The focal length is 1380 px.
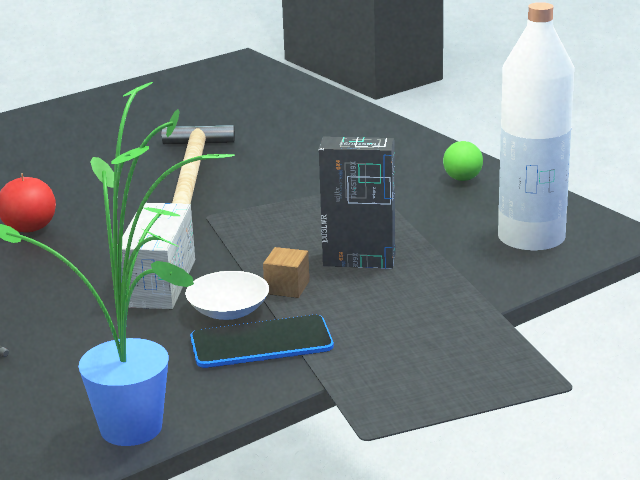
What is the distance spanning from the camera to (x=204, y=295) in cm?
167.7

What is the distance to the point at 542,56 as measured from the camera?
5.482 feet

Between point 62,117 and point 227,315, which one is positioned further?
point 62,117

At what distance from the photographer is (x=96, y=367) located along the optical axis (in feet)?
4.60

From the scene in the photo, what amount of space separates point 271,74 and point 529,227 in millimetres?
774

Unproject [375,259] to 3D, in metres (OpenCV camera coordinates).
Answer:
(0.070, 0.025, 1.736)

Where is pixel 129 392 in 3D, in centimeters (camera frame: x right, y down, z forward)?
(-19.0, 15.2, 137.6)

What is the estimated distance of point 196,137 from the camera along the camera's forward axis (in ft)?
6.84

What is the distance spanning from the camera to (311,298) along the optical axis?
167.8 cm

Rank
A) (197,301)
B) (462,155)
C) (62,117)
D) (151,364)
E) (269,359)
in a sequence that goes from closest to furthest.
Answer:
(151,364), (269,359), (197,301), (462,155), (62,117)

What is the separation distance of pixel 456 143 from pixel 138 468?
30.56 inches

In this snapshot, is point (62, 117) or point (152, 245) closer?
point (152, 245)

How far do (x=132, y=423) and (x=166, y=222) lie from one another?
363 mm

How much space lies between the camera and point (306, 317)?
5.317 feet

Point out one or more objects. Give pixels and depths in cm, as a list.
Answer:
- phone (261,341): 157.5 cm
- box (158,250): 163.4 cm

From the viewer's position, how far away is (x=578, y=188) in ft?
11.79

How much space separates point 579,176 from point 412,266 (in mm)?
2012

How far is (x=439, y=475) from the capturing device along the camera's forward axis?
251.6cm
